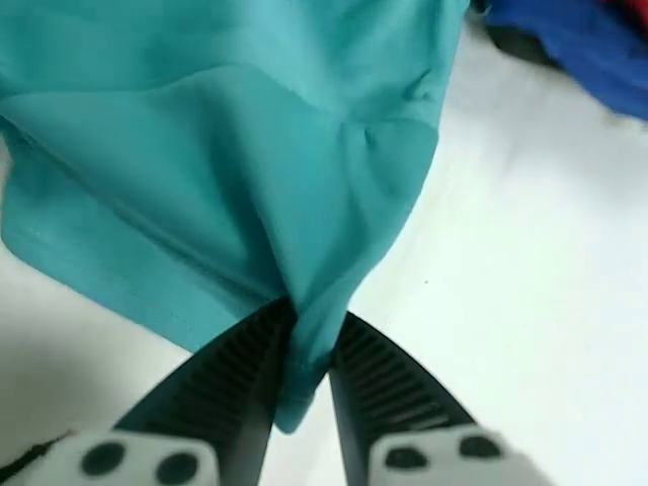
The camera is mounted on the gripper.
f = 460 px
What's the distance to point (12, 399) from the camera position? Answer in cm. 18.7 cm.
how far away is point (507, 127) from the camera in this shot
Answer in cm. 20.5 cm.
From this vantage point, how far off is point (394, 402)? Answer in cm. 9.0 cm.
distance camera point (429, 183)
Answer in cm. 20.3 cm.
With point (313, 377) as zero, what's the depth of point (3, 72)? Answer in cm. 2.9 cm.
